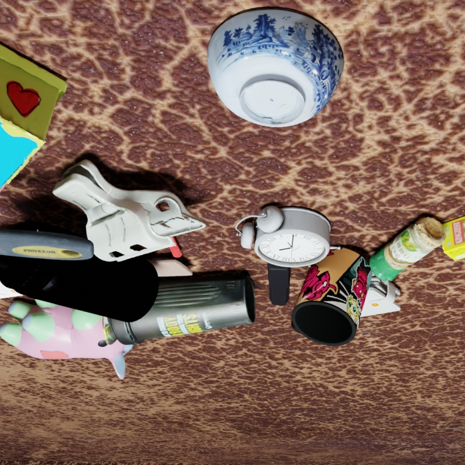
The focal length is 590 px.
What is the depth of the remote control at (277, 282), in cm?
86.1
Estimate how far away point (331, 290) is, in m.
0.728
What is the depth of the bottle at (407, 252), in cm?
72.6
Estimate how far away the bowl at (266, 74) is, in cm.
48.1
